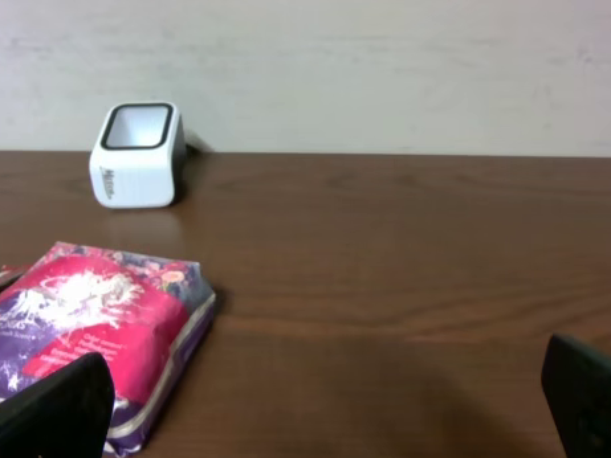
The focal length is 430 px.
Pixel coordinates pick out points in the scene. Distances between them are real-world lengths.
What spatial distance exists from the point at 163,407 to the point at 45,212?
31.3 centimetres

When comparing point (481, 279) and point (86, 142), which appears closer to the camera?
point (481, 279)

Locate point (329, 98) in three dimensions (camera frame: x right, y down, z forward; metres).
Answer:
(0.032, -0.171, 0.561)

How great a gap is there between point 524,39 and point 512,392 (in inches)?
16.82

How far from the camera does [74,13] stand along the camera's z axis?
526 mm

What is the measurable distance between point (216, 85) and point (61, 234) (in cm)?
26.3

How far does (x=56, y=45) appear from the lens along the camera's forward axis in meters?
0.548

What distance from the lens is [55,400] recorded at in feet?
0.254

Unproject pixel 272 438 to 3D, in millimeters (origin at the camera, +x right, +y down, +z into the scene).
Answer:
(-19, 124, 254)

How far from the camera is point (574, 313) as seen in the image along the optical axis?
33.5 cm

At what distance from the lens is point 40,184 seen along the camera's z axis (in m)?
0.538

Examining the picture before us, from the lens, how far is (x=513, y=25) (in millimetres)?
499

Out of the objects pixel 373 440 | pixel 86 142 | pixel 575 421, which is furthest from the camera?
pixel 86 142

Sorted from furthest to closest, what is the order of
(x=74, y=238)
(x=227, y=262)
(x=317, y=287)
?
(x=74, y=238)
(x=227, y=262)
(x=317, y=287)

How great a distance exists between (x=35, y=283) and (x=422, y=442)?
0.267m

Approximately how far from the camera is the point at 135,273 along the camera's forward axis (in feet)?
0.971

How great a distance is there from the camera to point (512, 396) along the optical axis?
0.274 metres

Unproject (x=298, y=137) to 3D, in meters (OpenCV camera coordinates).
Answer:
(-0.009, -0.127, 0.593)

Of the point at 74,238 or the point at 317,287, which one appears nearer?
the point at 317,287

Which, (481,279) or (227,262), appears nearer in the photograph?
(481,279)

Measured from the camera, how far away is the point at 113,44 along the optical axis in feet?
1.776

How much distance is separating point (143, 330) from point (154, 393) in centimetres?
3.7

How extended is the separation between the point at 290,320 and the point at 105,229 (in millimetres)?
237
